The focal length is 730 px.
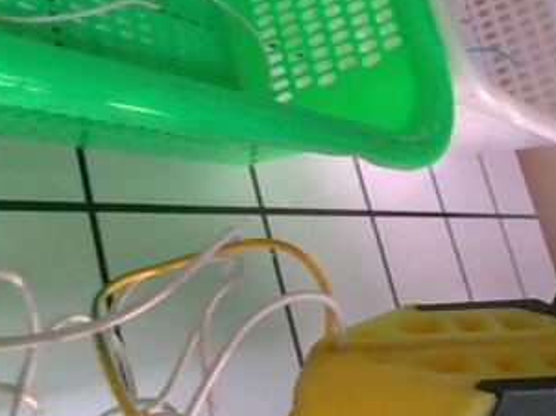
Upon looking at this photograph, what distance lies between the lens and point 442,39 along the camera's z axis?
0.336 meters

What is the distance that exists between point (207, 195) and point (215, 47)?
0.266 ft

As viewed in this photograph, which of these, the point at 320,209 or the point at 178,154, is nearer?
the point at 178,154

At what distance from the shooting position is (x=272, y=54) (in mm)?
371

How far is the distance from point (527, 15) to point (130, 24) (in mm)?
365

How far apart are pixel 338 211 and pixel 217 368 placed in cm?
16.0

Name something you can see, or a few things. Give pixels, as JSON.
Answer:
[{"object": "cables", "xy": [124, 402]}]

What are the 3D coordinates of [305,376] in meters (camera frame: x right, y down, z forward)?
(0.006, 0.035, 0.154)

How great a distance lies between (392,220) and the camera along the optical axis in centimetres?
45.1

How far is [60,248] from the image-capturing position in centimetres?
26.3

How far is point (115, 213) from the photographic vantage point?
0.287 meters

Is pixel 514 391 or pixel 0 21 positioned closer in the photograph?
pixel 514 391

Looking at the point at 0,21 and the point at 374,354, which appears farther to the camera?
the point at 0,21

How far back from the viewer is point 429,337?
160 mm

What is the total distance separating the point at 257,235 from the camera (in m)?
0.347

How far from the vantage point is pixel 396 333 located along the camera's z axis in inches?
6.34

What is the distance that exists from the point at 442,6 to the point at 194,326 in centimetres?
18.5

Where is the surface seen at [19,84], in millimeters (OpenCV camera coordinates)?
(-52, -25, 151)
